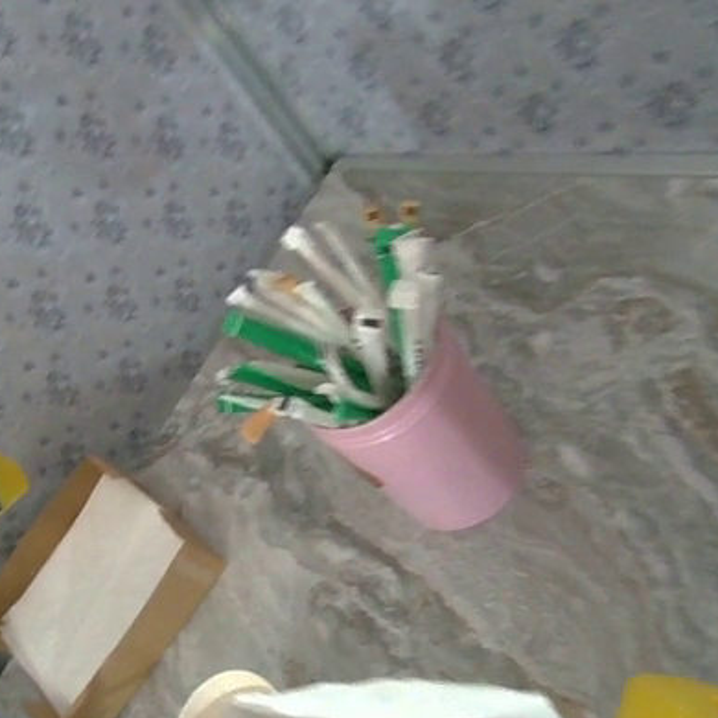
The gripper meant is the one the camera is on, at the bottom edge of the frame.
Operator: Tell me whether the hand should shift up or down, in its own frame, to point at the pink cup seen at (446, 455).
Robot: down
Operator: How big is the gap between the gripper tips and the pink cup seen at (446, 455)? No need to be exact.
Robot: 15 in
